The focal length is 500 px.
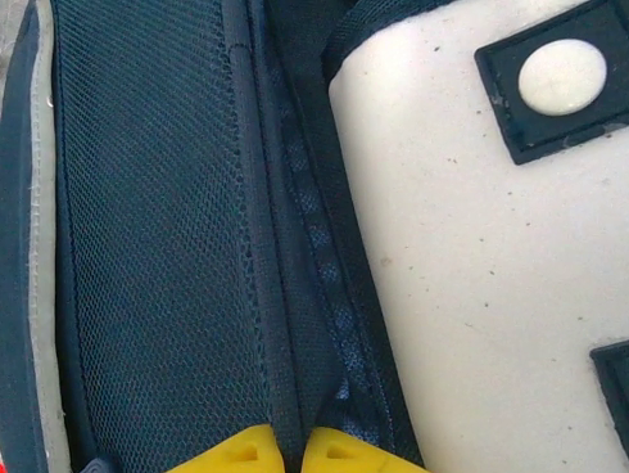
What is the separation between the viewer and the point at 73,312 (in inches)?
4.93

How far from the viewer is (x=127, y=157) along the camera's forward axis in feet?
0.388

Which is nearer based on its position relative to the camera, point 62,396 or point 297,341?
point 297,341

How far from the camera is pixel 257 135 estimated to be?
9.6 cm

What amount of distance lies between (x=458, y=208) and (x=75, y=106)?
9.9cm

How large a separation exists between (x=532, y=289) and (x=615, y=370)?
0.018 metres

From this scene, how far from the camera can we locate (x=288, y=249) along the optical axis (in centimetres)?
9.2

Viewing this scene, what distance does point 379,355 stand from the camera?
108mm

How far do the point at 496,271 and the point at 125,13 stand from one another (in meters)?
0.102

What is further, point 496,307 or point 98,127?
point 98,127

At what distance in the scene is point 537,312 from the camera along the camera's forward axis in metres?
0.091

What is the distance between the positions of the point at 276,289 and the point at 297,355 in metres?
0.012

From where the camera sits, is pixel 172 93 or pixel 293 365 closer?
pixel 293 365

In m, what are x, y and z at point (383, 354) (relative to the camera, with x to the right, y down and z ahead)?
(0.015, 0.025, 0.108)

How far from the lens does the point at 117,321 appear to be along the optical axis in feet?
0.385

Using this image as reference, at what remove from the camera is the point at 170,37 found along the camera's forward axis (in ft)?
0.363

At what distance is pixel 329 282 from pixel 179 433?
0.152 feet

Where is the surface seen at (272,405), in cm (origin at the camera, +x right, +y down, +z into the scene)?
(-0.7, 2.8, 8.3)

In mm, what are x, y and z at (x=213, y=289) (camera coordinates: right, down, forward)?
(-21, 11, 102)

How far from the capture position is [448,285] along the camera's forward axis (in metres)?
0.098

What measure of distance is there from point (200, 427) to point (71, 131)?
82 mm
